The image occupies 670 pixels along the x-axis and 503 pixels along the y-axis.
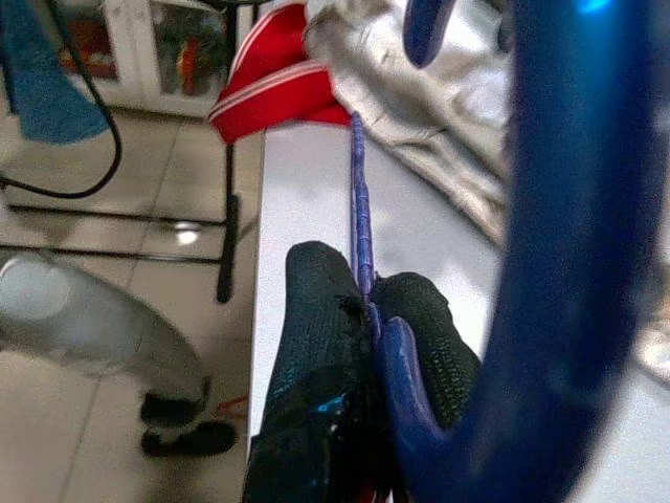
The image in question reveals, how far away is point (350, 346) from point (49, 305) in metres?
0.43

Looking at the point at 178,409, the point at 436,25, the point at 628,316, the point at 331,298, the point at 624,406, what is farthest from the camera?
the point at 178,409

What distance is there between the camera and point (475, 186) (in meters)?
0.34

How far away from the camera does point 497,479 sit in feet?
0.18

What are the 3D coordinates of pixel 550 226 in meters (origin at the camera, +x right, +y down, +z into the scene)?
(0.026, -0.002, 0.050)

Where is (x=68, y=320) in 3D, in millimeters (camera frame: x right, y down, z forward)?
(-259, 71, 407)

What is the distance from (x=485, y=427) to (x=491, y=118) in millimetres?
314

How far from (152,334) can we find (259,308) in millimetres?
314

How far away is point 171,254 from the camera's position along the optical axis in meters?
1.03

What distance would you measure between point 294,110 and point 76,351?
0.33 m

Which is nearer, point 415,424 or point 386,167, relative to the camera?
point 415,424

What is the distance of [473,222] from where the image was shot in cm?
34.2

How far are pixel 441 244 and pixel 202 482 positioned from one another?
74.7cm

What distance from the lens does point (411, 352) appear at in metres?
0.06

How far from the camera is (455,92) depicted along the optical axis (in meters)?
0.33

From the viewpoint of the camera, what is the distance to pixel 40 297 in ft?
1.27

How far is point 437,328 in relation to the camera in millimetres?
69

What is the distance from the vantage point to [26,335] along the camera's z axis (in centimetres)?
39.1

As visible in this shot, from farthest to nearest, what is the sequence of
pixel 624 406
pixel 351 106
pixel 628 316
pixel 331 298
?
pixel 351 106
pixel 624 406
pixel 331 298
pixel 628 316

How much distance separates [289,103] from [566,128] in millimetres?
366

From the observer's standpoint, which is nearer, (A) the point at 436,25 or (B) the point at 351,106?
(A) the point at 436,25

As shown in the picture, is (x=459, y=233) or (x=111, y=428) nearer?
(x=459, y=233)

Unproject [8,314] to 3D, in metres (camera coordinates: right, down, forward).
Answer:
(-0.291, 0.060, 0.374)
